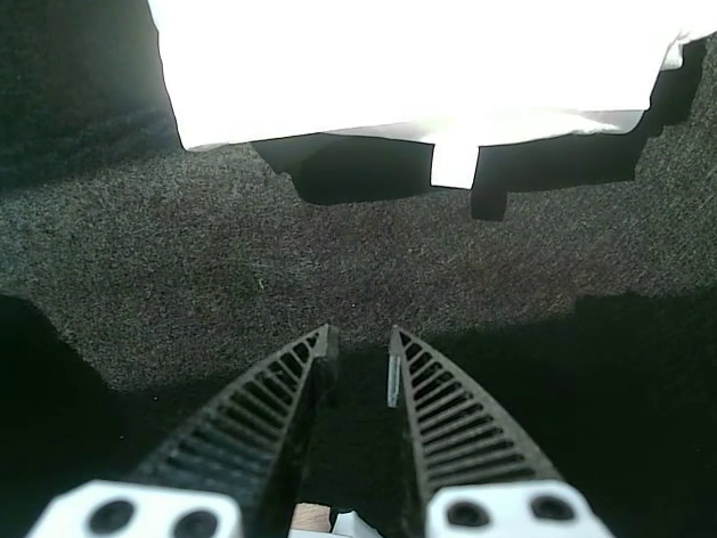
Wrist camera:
1. Find the distance between the point at (585, 58) and the camera.
A: 0.156 m B: 0.332 m
A: 0.156 m
2. Distance of the point at (47, 111) from the lens?
A: 0.131 m B: 0.610 m C: 0.219 m D: 0.365 m
C: 0.219 m
3. Which is at a greater distance from the camera, the point at (546, 347) or the point at (505, 99)?
A: the point at (546, 347) B: the point at (505, 99)
A: the point at (546, 347)
4. What's the depth to the point at (461, 174)?
A: 0.064 m B: 0.179 m C: 0.107 m
B: 0.179 m
5. how far the point at (461, 174) from the point at (546, 347)
A: 0.078 m B: 0.112 m
B: 0.112 m
6. The point at (660, 352) farther than the point at (442, 385) by?
A: 0.075 m B: 0.138 m
B: 0.138 m
